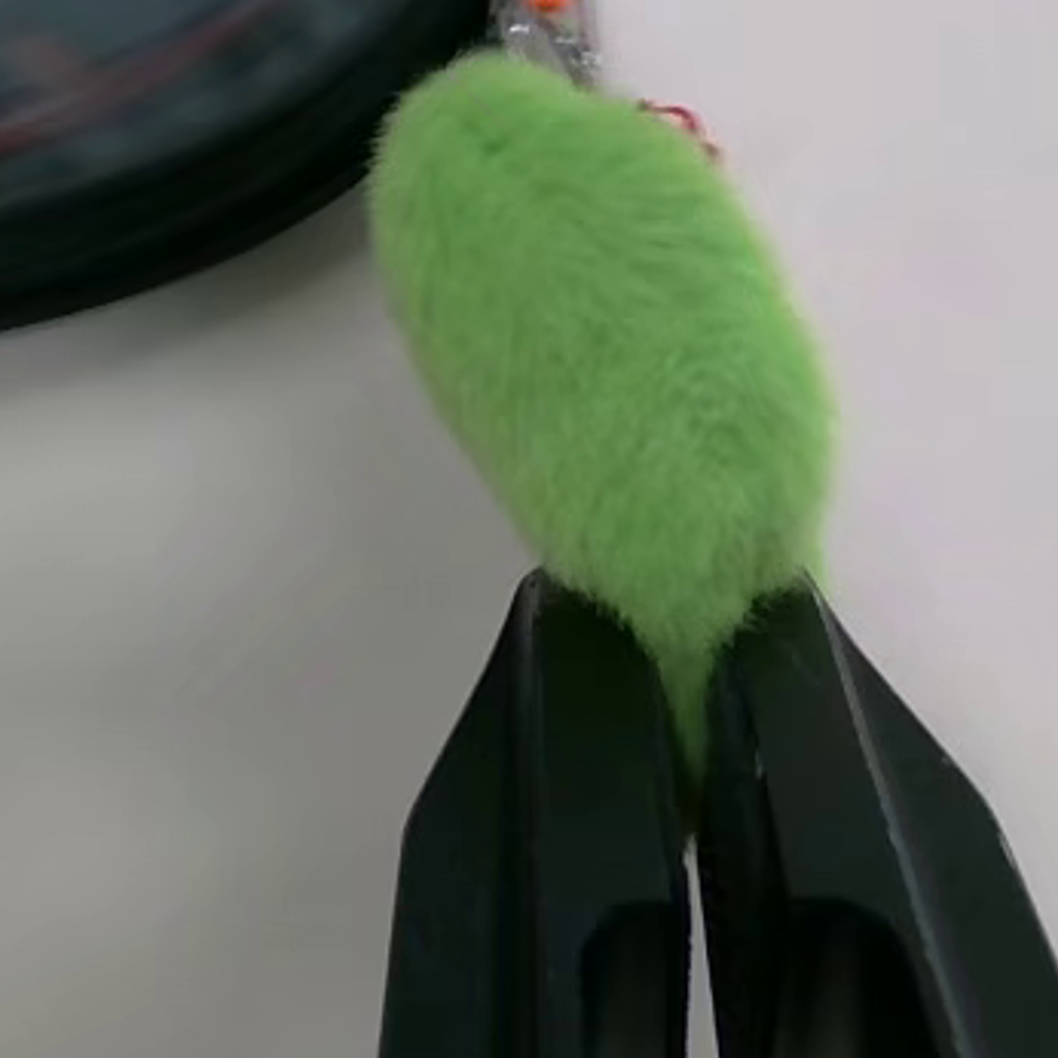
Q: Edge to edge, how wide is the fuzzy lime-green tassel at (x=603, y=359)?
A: It's about 2.6 cm across.
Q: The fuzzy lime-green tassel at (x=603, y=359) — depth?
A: Close to 8.0 cm.
